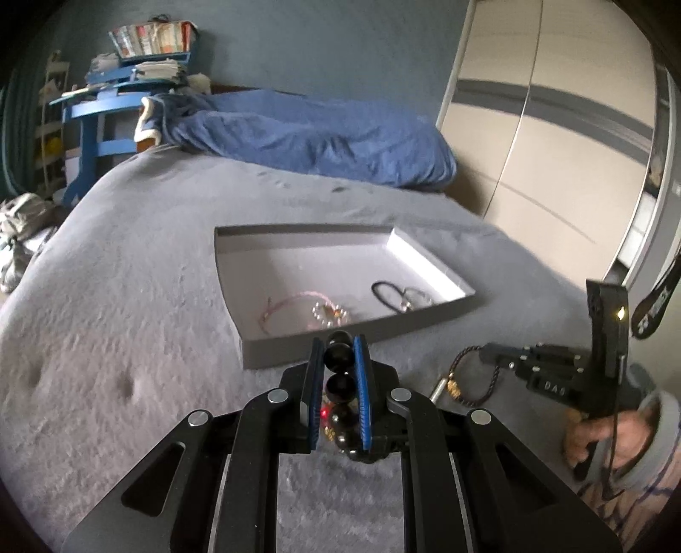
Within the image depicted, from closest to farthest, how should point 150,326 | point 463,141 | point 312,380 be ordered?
point 312,380, point 150,326, point 463,141

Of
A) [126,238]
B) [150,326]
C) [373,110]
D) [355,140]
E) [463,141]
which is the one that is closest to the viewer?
[150,326]

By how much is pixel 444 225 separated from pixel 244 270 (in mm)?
604

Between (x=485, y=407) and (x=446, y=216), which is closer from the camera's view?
(x=485, y=407)

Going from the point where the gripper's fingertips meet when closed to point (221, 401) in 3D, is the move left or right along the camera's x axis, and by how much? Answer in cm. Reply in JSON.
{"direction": "left", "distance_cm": 8.4}

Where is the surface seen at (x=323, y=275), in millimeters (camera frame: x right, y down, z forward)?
(-21, -7, 324)

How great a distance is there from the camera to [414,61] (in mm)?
1435

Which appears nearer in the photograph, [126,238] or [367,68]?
[126,238]

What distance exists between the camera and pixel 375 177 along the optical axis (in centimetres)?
101.1

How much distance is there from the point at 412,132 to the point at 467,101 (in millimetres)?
1094

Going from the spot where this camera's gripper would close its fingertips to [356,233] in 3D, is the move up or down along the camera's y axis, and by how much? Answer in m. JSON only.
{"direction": "up", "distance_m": 0.110}

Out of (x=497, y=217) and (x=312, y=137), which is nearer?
(x=312, y=137)

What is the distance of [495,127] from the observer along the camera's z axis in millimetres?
1317

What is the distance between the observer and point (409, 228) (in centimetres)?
59.2

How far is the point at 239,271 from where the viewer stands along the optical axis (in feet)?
0.95

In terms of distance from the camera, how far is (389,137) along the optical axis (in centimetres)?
101.9

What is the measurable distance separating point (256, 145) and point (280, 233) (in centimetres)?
72.2

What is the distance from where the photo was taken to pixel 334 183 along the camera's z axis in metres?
0.78

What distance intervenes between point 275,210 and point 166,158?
1.602 feet

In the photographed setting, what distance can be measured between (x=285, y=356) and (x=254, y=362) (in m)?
0.03

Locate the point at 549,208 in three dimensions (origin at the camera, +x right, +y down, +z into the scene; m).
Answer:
(1.134, -0.396, 1.052)

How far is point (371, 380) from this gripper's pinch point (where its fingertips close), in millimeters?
48

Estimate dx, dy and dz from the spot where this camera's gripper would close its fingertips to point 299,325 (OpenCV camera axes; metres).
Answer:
(-0.039, 0.007, 0.113)

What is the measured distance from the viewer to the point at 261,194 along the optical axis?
541mm

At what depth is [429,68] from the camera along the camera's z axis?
1.49 metres

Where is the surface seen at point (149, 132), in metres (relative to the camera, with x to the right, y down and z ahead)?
(-0.688, -0.534, 0.638)

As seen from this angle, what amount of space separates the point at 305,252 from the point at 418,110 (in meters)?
2.00
